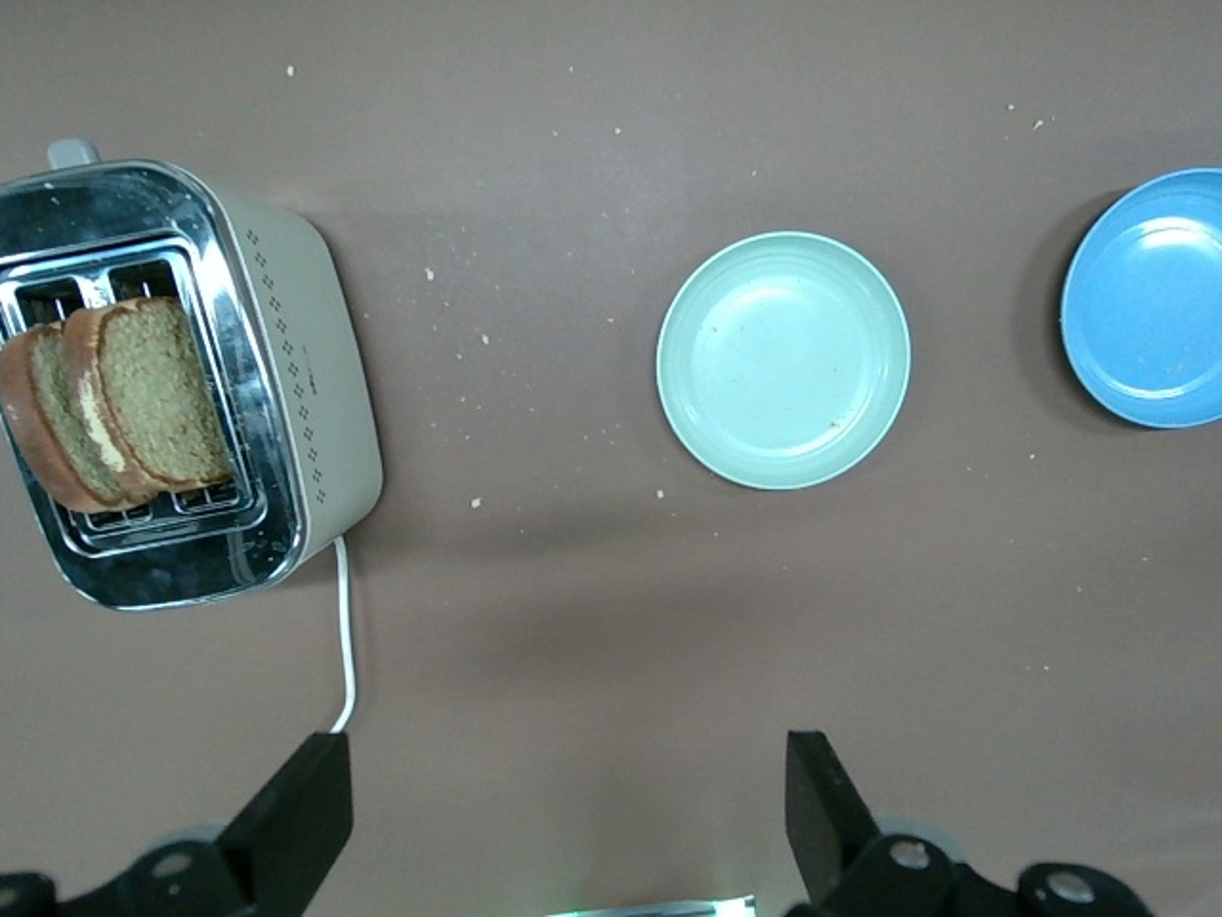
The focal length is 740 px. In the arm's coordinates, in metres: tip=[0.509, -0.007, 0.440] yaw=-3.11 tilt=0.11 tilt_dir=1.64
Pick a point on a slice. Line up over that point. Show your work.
Slice: pixel (146, 409)
Where the gripper would land: (601, 433)
Offset right in the picture ≈ -0.238 m
Offset up in the picture ≈ 0.049 m
Picture right, in the arm's axes = (cos(yaw), sin(yaw)) = (cos(-3.11), sin(-3.11)) = (-1.000, -0.032)
Picture up, in the arm's axes = (-sin(yaw), cos(yaw)) = (0.032, -1.000)
Move = offset right * picture right + offset up * picture up = -0.238 * (-1.000, -0.032) + 0.049 * (0.032, -1.000) = (0.240, -0.041) m
Goal = tip + move = (0.509, -0.007) + (0.240, -0.041) = (0.749, -0.048) m
Length of the move = sqrt(0.240^2 + (-0.041)^2) = 0.243 m
Lined up before the move (within 0.02 m)? 0.243 >= 0.02, so no
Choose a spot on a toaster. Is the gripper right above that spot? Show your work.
Toaster: pixel (96, 234)
Where the gripper would land: (601, 433)
Offset right in the picture ≈ -0.265 m
Offset up in the picture ≈ 0.141 m
Picture right, in the arm's axes = (cos(yaw), sin(yaw)) = (cos(-3.11), sin(-3.11)) = (-1.000, -0.032)
Picture up, in the arm's axes = (-sin(yaw), cos(yaw)) = (0.032, -1.000)
Move = offset right * picture right + offset up * picture up = -0.265 * (-1.000, -0.032) + 0.141 * (0.032, -1.000) = (0.270, -0.133) m
Goal = tip + move = (0.509, -0.007) + (0.270, -0.133) = (0.779, -0.140) m
Length of the move = sqrt(0.270^2 + (-0.133)^2) = 0.301 m
Lined up (within 0.02 m)? 0.301 >= 0.02, so no
